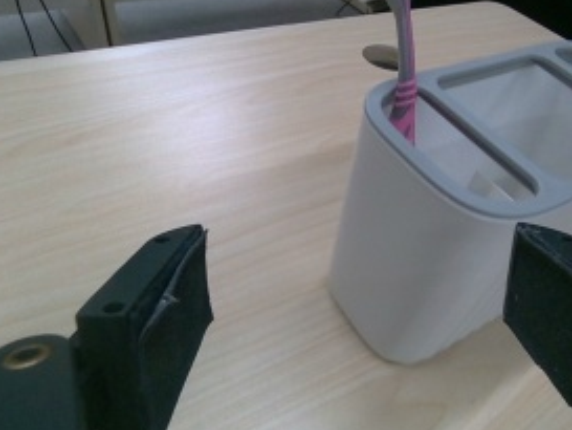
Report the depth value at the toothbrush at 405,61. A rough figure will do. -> About 17cm
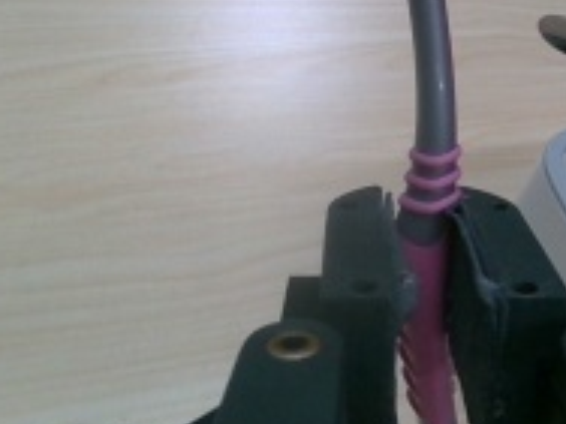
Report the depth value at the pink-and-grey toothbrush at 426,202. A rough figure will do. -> About 10cm
